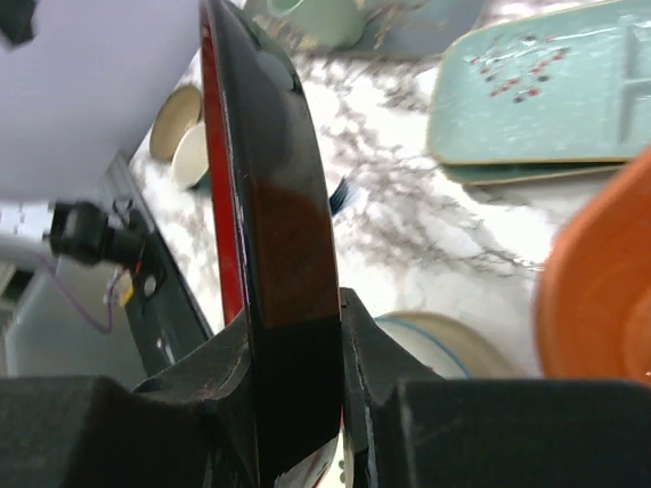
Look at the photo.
1. Which object lies further away from the lens, the surface at (365, 249) or the surface at (194, 145)?
surface at (194, 145)
2. Which of these is closer to the viewer: the surface at (47, 73) or the surface at (411, 265)?
surface at (411, 265)
3. camera distance: the surface at (347, 114) less than the surface at (302, 278)? (Y/N)
N
4. What's the distance from my viewpoint to the surface at (367, 193)? [cm] Just the number.
49.3
